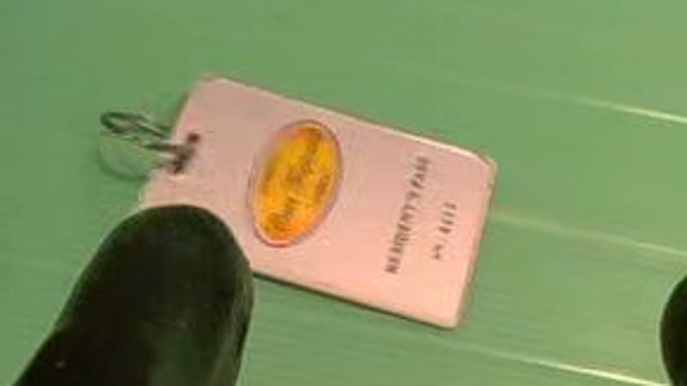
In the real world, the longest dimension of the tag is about 70 millimetres.
